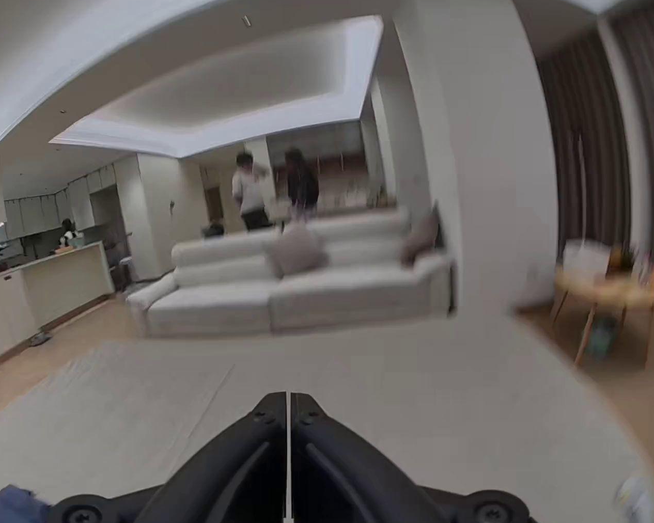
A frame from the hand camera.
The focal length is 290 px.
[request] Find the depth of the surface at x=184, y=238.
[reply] 5717mm, roughly.
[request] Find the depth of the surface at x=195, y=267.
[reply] 2691mm, roughly.
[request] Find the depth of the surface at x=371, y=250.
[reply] 2494mm, roughly.
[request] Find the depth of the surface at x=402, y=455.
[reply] 524mm, roughly.
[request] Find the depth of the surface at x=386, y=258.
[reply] 2448mm, roughly.
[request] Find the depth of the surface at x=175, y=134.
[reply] 4810mm, roughly.
